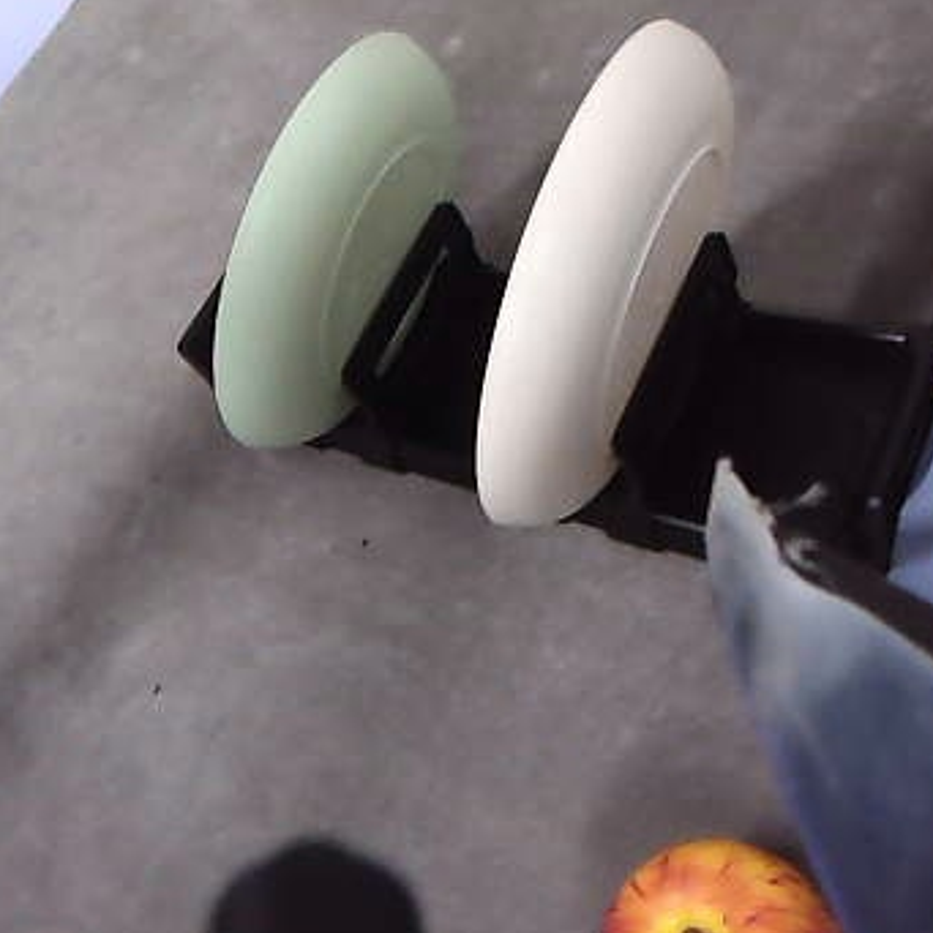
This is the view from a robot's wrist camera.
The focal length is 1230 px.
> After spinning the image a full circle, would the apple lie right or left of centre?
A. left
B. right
B
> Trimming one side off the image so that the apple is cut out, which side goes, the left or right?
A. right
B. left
A
